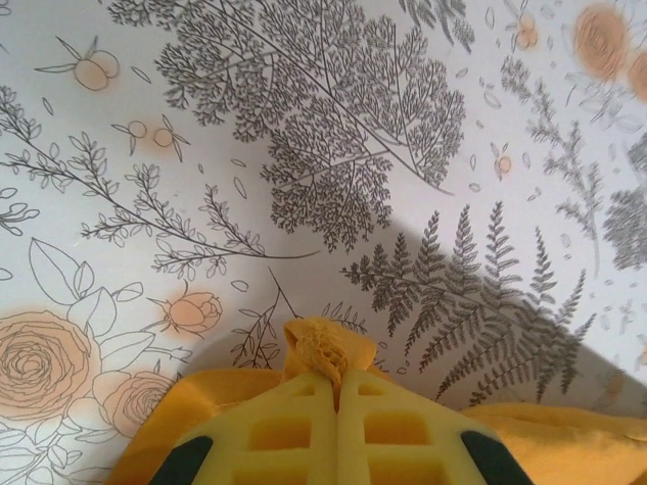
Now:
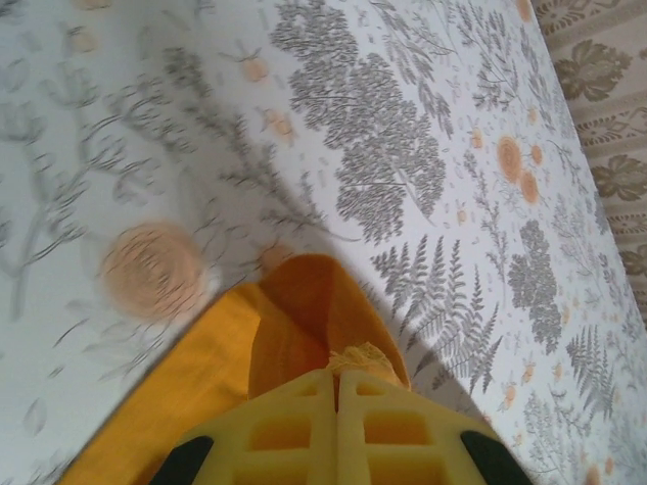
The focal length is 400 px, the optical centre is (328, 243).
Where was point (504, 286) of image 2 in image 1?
[596, 245]
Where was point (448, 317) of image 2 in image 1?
[489, 312]
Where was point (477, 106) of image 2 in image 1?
out of view
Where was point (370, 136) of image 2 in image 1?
[314, 99]
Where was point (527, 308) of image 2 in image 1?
[646, 265]
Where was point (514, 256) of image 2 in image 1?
[616, 196]
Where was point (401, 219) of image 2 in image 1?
[387, 202]
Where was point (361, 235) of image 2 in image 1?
[320, 244]
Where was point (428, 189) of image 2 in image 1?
[434, 144]
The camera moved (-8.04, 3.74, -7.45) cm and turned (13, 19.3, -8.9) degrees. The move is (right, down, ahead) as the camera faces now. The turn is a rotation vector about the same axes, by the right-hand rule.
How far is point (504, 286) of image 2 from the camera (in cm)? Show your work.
Same point in image 1: (596, 245)
Lens distortion: small
Corrected for the turn = (596, 245) rotated by (-13, -19.3, 8.9) degrees = (428, 359)
Disparity in x = 428 − 504 = -76 px
Pixels from centre = 428 − 328 = 100 px
Depth = (focal length × move right − pixels from centre × move ahead) ÷ disparity = (400 × (-8.04) − 100 × (-7.45)) ÷ (-76) = (-3216 − (-745)) ÷ (-76) = -2471 ÷ (-76) = 32.5 cm
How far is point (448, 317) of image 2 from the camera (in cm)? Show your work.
Same point in image 1: (489, 312)
Lens distortion: small
Corrected for the turn = (489, 312) rotated by (-13, -19.3, 8.9) degrees = (333, 417)
Disparity in x = 333 − 448 = -115 px
Pixels from centre = 333 − 328 = 5 px
Depth = (focal length × move right − pixels from centre × move ahead) ÷ disparity = (400 × (-8.04) − 5 × (-7.45)) ÷ (-115) = (-3216 − (-37.25)) ÷ (-115) = -3178.75 ÷ (-115) = 27.6 cm
